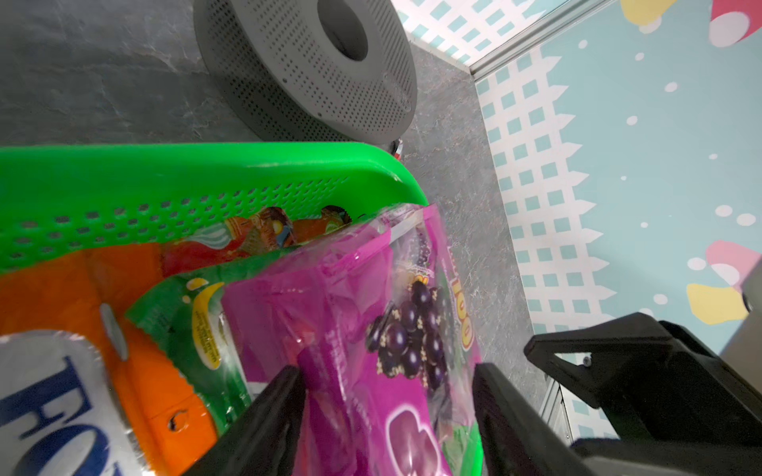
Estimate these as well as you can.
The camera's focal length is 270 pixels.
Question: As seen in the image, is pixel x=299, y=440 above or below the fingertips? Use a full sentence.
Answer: In the image, pixel x=299, y=440 is below the fingertips.

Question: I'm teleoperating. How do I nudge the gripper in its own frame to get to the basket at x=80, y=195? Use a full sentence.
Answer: Move the gripper 10.2 cm left, 5.8 cm up and 2.3 cm forward.

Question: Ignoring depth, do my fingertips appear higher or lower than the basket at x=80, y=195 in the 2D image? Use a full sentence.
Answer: The fingertips are lower in the 2D image.

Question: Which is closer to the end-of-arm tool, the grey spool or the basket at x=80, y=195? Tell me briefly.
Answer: the basket

